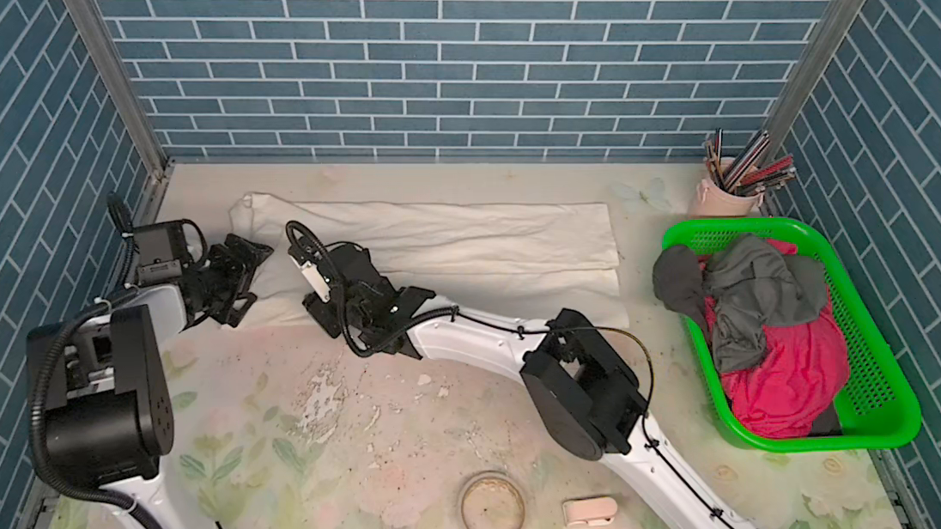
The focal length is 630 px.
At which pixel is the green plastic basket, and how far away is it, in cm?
(883, 410), 86.3 cm
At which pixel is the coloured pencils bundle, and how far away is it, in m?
(748, 168), 1.072 m
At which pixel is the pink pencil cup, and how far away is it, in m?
(708, 200), 1.064 m
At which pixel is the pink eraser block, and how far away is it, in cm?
(578, 511), 80.9 cm
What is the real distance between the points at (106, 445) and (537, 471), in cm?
56.9
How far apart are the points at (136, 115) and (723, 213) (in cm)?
106.0
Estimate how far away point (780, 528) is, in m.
0.820
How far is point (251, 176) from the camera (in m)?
1.222
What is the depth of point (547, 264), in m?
1.076
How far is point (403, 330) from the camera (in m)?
0.747
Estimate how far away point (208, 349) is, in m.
0.975
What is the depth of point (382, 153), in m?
1.265
